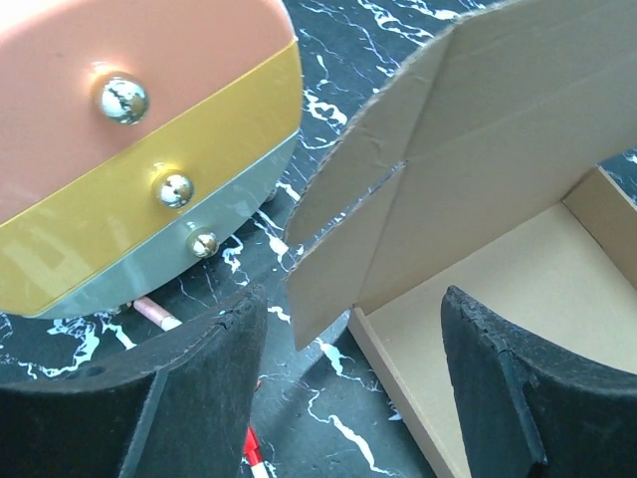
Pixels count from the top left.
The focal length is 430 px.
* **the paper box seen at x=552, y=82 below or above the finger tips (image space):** above
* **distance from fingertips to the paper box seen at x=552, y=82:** 116mm
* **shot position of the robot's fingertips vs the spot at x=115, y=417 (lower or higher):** higher
